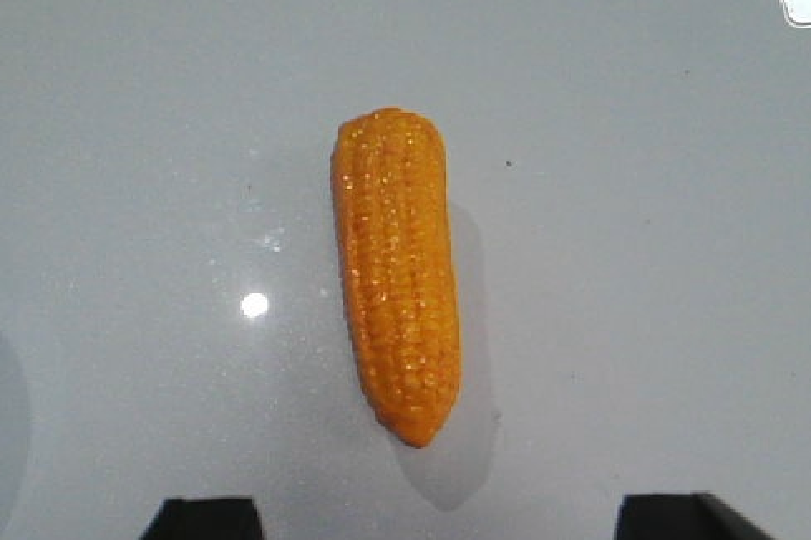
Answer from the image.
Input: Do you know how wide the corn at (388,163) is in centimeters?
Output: 3.9 cm
